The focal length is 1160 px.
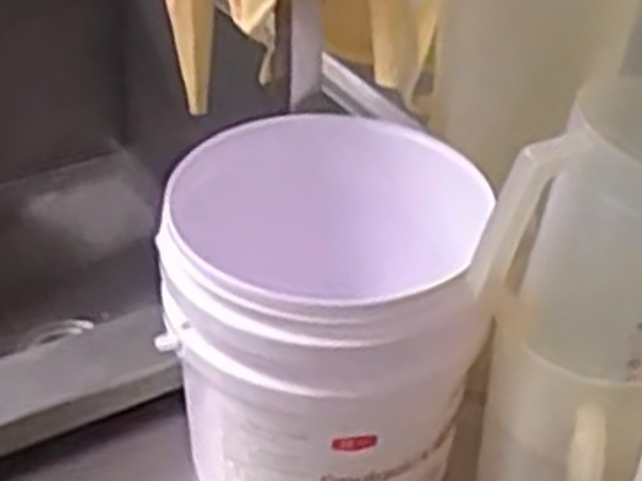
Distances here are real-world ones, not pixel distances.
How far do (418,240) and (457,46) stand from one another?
0.140 m

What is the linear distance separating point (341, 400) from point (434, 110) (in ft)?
0.811

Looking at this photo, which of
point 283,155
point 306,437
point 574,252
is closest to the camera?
point 574,252

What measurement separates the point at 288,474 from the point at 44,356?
0.722 feet

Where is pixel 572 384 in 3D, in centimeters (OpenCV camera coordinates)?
(15.0, 8.6, 68.7)

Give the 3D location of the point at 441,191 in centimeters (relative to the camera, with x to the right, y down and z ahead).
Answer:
(8.5, -3.5, 81.9)

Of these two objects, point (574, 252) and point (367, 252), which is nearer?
point (574, 252)

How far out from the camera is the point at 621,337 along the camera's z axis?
2.173 feet

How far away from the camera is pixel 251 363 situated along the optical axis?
27.74 inches

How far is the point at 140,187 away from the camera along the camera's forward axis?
5.770 feet

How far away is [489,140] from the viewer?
0.865 meters

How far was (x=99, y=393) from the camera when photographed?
0.860 metres

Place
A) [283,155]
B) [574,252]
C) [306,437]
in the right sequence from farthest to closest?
1. [283,155]
2. [306,437]
3. [574,252]

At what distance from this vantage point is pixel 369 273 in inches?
33.01

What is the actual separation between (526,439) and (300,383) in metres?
0.157

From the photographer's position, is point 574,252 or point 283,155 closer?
point 574,252

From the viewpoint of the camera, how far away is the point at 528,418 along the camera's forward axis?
0.732 meters

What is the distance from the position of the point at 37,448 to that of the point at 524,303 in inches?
14.77

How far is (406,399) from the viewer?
72.6 centimetres

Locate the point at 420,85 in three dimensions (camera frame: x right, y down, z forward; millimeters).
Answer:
(72, -111, 832)

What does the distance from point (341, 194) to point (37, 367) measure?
0.834 ft

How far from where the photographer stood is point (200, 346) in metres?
0.730

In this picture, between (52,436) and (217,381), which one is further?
(52,436)
